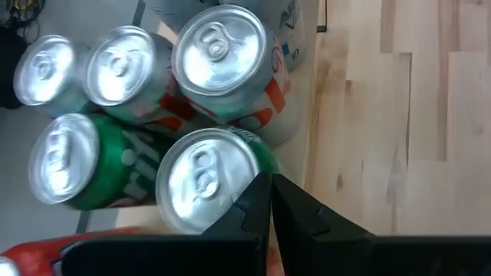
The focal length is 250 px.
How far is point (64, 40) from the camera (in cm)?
17.5
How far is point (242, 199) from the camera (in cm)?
7.8
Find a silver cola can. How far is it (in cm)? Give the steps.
Location: (229, 67)
Edge pixels: (190, 100), (283, 58)
Span in the image = sqrt((283 - 190)^2 + (100 - 58)^2) = 102 px
Actual span: about 5.7 cm
Depth = focal length * actual span / span in the image = 250 * 5.7 / 102 = 14.0 cm
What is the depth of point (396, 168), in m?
0.328
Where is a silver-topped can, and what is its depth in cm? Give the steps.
Location: (212, 164)
Edge pixels: (159, 211), (254, 135)
Span in the image = sqrt((254 - 159)^2 + (211 - 135)^2) = 122 px
Actual span: about 5.9 cm
Depth = focal length * actual span / span in the image = 250 * 5.9 / 122 = 12.1 cm
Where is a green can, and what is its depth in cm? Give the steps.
Location: (96, 158)
Edge pixels: (80, 210), (113, 118)
Span in the image = sqrt((113 - 80)^2 + (210 - 118)^2) = 98 px
Actual span: about 6.0 cm
Depth = focal length * actual span / span in the image = 250 * 6.0 / 98 = 15.3 cm
